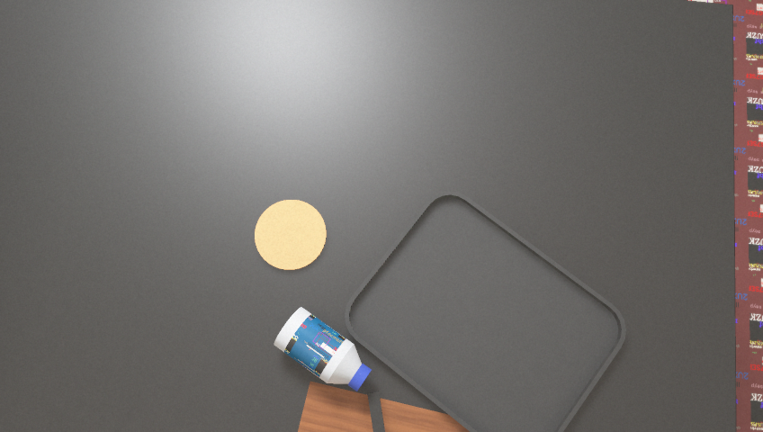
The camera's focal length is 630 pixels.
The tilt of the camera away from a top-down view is 13 deg.
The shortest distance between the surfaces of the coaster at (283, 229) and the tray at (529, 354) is 6.5 cm.
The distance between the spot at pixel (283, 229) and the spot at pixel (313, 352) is 16.7 cm.
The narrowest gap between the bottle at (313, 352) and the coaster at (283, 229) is 5.3 cm.
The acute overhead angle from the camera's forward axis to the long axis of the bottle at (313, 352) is 54 deg.
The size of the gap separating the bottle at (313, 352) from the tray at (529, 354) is 0.8 cm.
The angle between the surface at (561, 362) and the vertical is 90 deg.
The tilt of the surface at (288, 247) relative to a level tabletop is 0 deg.
